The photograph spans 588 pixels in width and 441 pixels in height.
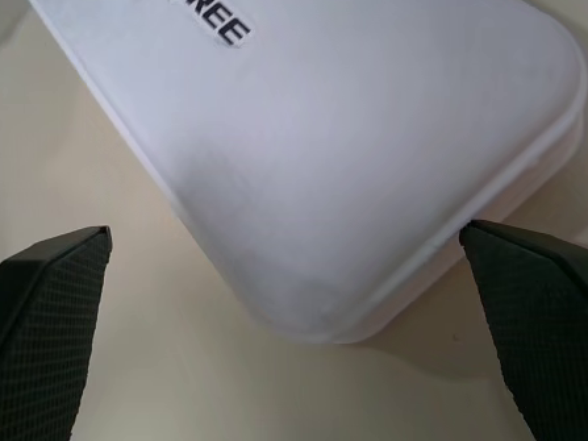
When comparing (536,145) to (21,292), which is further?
(536,145)

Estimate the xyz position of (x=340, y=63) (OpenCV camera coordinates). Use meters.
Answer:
(0.010, -0.035, 0.116)

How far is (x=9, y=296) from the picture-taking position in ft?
0.212

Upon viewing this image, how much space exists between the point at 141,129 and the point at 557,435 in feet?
0.344

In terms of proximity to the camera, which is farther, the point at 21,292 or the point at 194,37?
the point at 194,37

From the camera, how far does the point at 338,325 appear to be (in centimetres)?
9.7

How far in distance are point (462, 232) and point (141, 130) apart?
0.263ft

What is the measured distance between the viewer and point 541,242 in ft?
0.273

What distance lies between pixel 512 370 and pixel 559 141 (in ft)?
0.138

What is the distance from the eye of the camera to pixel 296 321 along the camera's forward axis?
0.099m

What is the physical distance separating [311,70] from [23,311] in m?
0.080

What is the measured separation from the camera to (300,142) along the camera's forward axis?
110 millimetres

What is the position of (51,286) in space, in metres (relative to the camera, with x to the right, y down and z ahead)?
(-0.034, 0.009, 0.071)

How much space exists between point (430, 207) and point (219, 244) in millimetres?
43

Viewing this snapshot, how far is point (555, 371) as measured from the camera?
0.250 feet

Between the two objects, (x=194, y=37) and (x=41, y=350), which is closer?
(x=41, y=350)

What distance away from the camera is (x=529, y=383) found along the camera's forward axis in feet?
0.272

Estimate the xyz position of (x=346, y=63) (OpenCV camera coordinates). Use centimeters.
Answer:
(1.2, -3.5, 11.5)

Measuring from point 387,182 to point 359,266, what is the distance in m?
0.018

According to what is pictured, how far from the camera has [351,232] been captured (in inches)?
3.82

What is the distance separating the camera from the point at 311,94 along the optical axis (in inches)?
4.51
